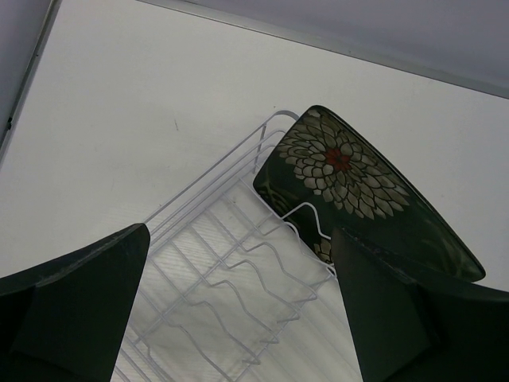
How far to the side of the end effector does the rack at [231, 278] lie? Answer in a sentence.
For the fingers to line up with the rack, the hand should shift 20mm to the left.

Can you tell me the distance from the gripper's fingers to the square black floral plate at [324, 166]? Answer in a sentence.
The straight-line distance between the gripper tips and the square black floral plate is 168mm.

Give the depth of the rack relative to the camera. Answer in a sentence.
The rack is at a depth of 389mm.

